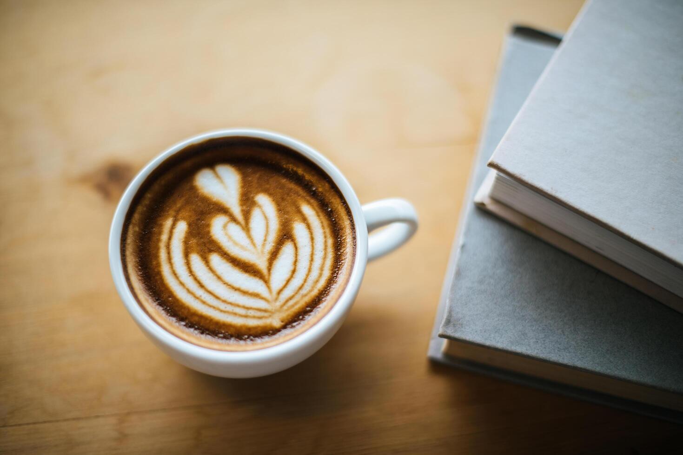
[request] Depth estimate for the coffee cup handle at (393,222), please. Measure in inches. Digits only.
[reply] 10
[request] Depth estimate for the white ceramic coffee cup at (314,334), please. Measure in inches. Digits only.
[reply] 9
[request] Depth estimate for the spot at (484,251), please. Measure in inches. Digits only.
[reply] 10
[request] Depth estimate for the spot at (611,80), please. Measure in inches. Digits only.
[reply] 10
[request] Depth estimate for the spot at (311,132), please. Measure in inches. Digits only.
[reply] 12
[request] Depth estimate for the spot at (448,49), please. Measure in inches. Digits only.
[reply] 13
